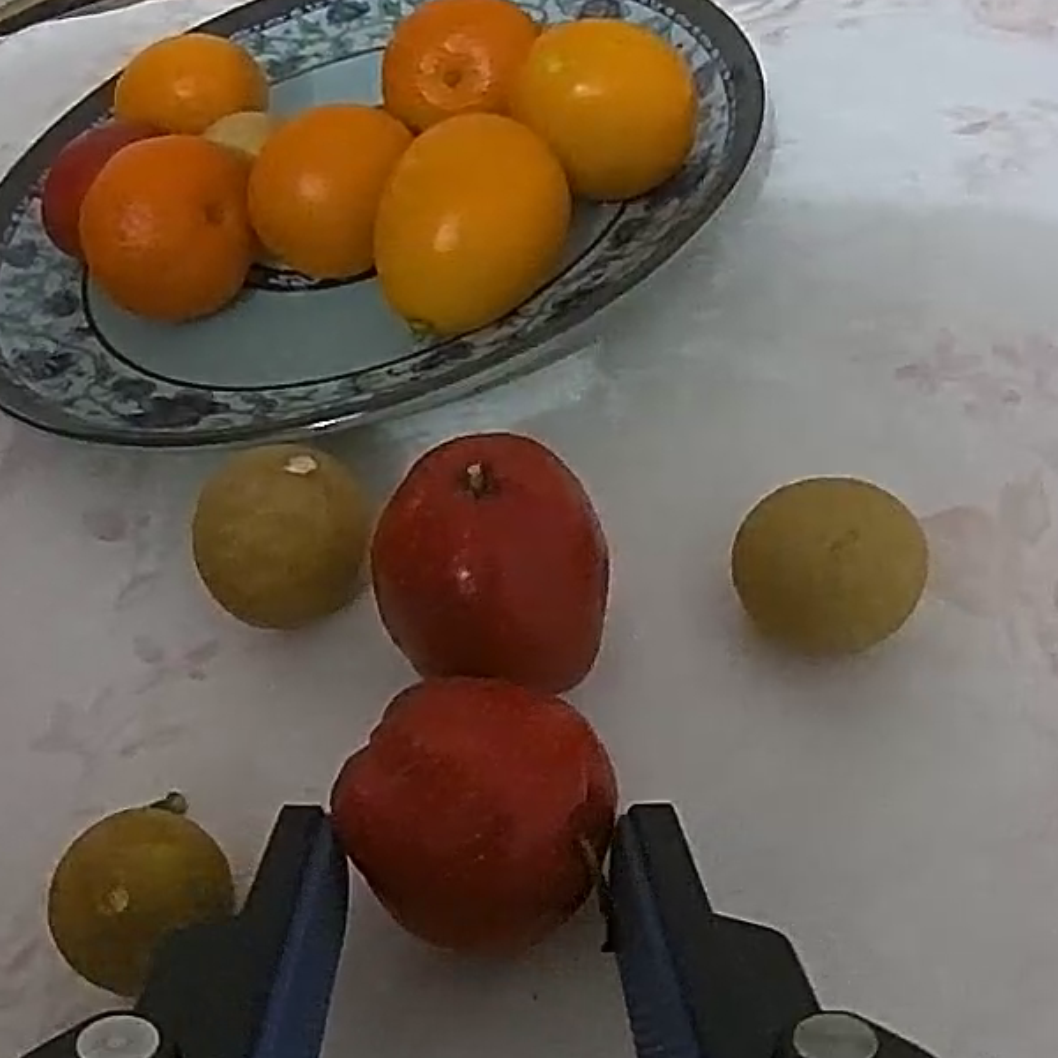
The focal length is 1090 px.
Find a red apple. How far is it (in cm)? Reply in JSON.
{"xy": [485, 540], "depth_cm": 12.5}
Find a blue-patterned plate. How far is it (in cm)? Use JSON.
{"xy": [300, 357], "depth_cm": 19.1}
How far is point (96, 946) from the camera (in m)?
0.12
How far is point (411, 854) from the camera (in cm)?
10.9
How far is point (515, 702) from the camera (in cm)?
11.8
